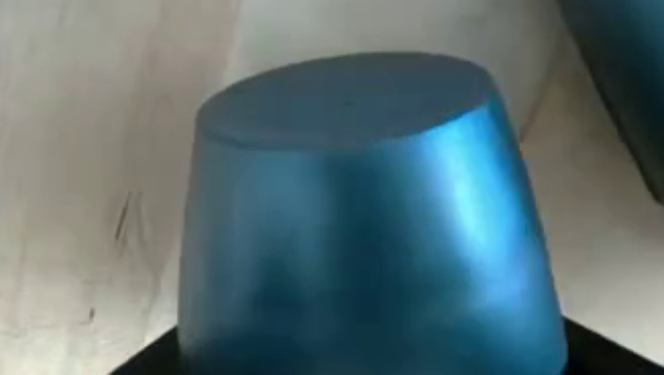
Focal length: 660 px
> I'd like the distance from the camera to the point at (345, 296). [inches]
Depth: 2.7 inches.
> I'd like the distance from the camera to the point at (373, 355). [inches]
Depth: 2.7 inches.
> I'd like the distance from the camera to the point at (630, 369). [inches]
Depth: 3.1 inches.
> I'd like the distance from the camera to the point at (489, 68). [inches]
Depth: 3.8 inches.
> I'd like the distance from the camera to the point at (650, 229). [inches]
Depth: 4.2 inches.
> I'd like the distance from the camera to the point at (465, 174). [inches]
Depth: 2.8 inches.
